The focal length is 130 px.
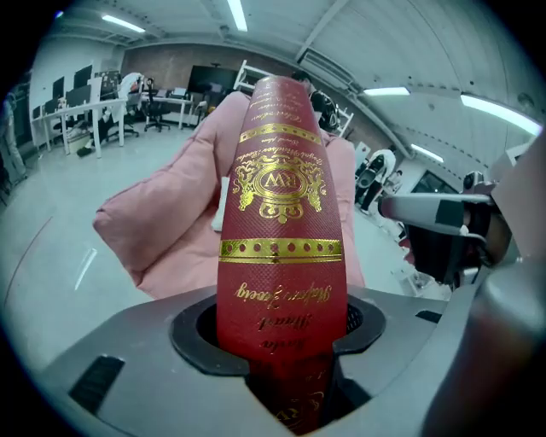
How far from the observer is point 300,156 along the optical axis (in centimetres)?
7.6

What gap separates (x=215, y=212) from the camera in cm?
42.3

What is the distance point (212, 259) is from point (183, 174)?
0.810ft

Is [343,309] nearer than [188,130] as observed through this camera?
Yes

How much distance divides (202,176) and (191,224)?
5.87 inches

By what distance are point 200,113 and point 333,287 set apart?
3686 mm

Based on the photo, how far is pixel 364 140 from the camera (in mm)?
3245

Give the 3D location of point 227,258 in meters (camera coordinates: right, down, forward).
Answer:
(-0.026, 0.021, 0.065)

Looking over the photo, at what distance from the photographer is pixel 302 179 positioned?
72 millimetres

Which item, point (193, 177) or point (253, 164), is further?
point (193, 177)

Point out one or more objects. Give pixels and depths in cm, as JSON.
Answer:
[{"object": "book", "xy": [281, 196], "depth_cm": 6.7}]

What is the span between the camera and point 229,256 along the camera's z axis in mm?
65

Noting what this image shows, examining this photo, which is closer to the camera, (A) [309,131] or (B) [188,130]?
(A) [309,131]

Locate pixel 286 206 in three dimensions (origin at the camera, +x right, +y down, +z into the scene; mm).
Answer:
(5, -6, 66)

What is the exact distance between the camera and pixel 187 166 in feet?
1.004

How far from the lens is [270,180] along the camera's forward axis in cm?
6.9

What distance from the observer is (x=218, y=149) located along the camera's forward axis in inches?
16.18

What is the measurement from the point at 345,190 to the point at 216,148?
495 millimetres
